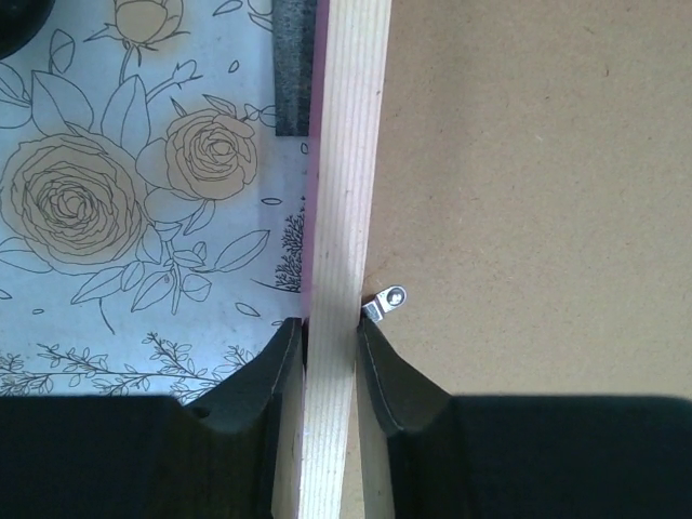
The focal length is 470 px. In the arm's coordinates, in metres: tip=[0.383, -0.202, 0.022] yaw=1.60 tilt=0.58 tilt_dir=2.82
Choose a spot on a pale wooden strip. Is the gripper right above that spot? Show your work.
Pale wooden strip: pixel (332, 316)
Where the gripper would land: (326, 309)
Error right in the image ≈ -0.004 m
Error up in the image ≈ 0.010 m
Image right, in the arm's axes = (cos(yaw), sin(yaw)) = (cos(1.60), sin(1.60)) = (-0.029, 1.000)
Image up, in the arm's axes = (-sin(yaw), cos(yaw)) = (-1.000, -0.029)
Move = error right · image right + error up · image up = -0.004 · (-0.029, 1.000) + 0.010 · (-1.000, -0.029) = (-0.010, -0.004) m
Goal = tip + move = (0.383, -0.202) + (-0.010, -0.004) = (0.373, -0.206) m
Length of the move = √((-0.010)² + (-0.004)²) = 0.011 m
Lined up (within 0.02 m)? 0.011 < 0.02, so yes
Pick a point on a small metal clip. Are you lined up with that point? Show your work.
Small metal clip: pixel (389, 297)
Where the gripper would land: (326, 309)
Error right in the image ≈ 0.021 m
Error up in the image ≈ 0.003 m
Image right, in the arm's axes = (cos(yaw), sin(yaw)) = (cos(1.60), sin(1.60)) = (-0.029, 1.000)
Image up, in the arm's axes = (-sin(yaw), cos(yaw)) = (-1.000, -0.029)
Move = error right · image right + error up · image up = 0.021 · (-0.029, 1.000) + 0.003 · (-1.000, -0.029) = (-0.004, 0.021) m
Goal = tip + move = (0.383, -0.202) + (-0.004, 0.021) = (0.379, -0.181) m
Length of the move = √((-0.004)² + 0.021²) = 0.021 m
Lined up (within 0.02 m)? 0.021 ≥ 0.02, so no
